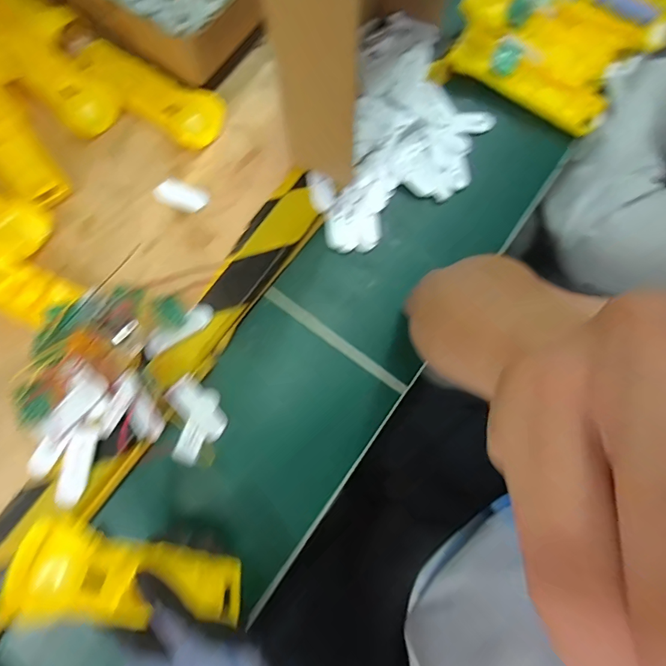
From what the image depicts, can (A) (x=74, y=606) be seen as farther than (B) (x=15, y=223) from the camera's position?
No

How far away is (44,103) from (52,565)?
0.40 metres

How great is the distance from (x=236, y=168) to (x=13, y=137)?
0.680 feet

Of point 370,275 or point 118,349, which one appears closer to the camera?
point 118,349

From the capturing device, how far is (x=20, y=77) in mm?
379

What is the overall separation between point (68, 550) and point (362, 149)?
1.300 feet

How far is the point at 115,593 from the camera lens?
28.2cm

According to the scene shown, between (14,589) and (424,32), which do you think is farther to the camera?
(424,32)

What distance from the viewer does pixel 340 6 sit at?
22.9cm

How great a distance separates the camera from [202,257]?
38.7 cm

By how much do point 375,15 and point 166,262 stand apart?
1.061 feet

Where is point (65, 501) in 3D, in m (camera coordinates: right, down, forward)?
(-0.214, 0.133, 0.331)

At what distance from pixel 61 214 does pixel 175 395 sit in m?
0.20

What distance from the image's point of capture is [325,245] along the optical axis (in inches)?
16.27

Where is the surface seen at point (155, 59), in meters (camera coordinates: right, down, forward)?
(-0.173, -0.267, 0.393)

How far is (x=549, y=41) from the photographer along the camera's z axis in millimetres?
446

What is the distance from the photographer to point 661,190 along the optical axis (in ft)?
2.01

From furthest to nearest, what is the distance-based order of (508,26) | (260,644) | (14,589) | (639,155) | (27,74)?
(639,155) > (508,26) > (27,74) > (260,644) > (14,589)

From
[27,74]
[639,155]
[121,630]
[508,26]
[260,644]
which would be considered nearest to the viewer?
[121,630]

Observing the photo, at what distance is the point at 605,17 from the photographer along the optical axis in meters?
0.47

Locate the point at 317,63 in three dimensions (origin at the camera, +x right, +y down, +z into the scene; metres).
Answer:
(-0.011, -0.179, 0.276)

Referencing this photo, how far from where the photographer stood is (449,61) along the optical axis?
447mm

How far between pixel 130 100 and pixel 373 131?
0.788 feet
